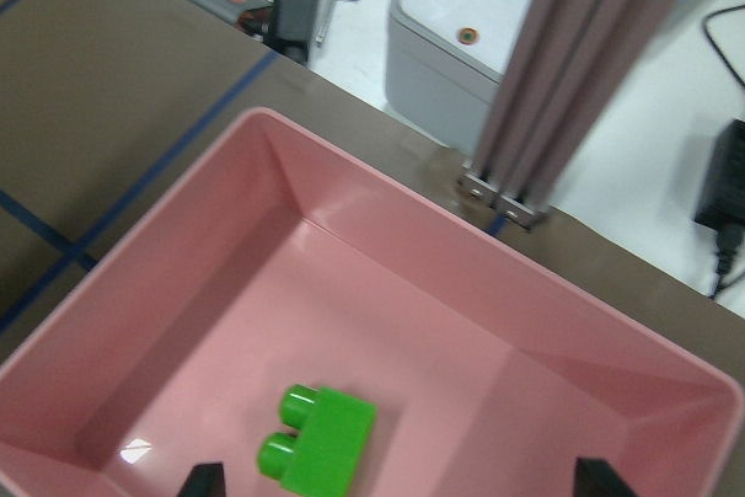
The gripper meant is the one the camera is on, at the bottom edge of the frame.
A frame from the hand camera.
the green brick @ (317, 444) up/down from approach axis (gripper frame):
Down: 6.6 centimeters
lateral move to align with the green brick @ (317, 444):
Left: 3.4 centimeters
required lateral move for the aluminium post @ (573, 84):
Right
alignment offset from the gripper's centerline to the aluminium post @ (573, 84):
Right: 10.3 centimeters, up: 13.8 centimeters
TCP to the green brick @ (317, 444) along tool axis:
17.2 centimeters
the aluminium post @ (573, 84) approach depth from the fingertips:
15.7 centimeters
